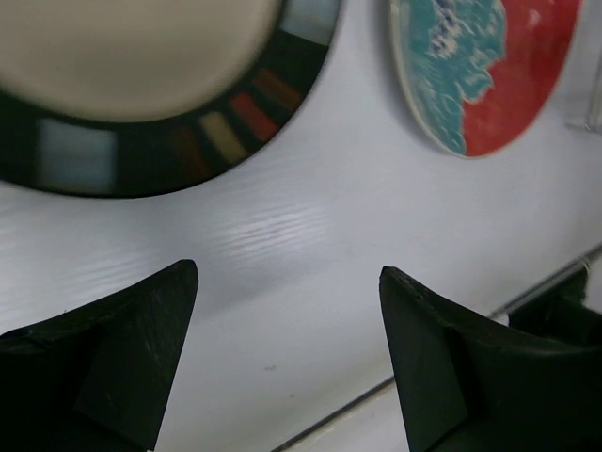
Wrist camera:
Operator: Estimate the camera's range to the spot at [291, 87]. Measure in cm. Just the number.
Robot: 19.2
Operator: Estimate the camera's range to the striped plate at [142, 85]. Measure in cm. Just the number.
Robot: 16.6
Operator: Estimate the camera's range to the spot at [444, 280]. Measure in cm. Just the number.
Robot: 36.3
